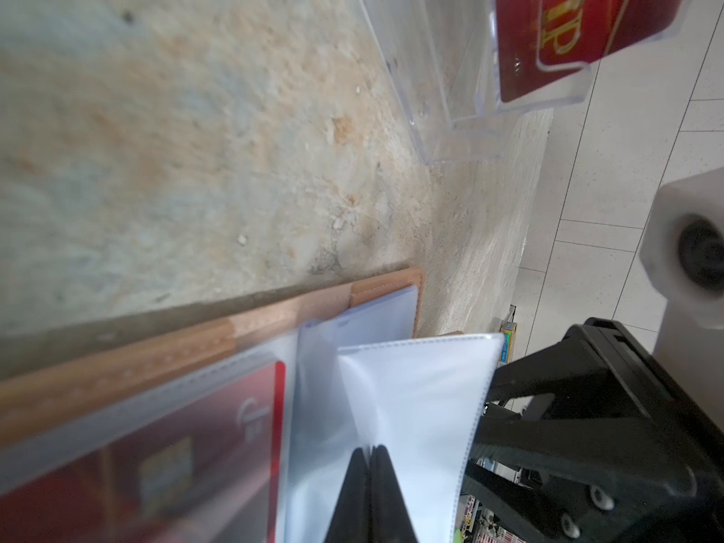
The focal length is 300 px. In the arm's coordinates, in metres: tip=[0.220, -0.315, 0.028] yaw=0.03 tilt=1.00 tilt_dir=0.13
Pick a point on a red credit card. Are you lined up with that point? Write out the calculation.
Red credit card: pixel (551, 35)
Where the gripper would land if lowered vertically: (338, 448)
Offset right in the image ≈ 0.074 m
Offset up in the image ≈ 0.117 m
Image right, in the arm's axes = (cos(yaw), sin(yaw)) = (cos(0.03), sin(0.03)) = (1.000, 0.030)
Image up, in the arm's axes = (-sin(yaw), cos(yaw)) = (-0.030, 1.000)
Move = offset right · image right + offset up · image up = 0.074 · (1.000, 0.030) + 0.117 · (-0.030, 1.000) = (0.070, 0.119) m
Target = tip + move = (0.220, -0.315) + (0.070, 0.119) = (0.290, -0.196) m
Distance to move = √(0.070² + 0.119²) = 0.138 m
Lined up (within 0.02 m)? 0.138 ≥ 0.02, so no
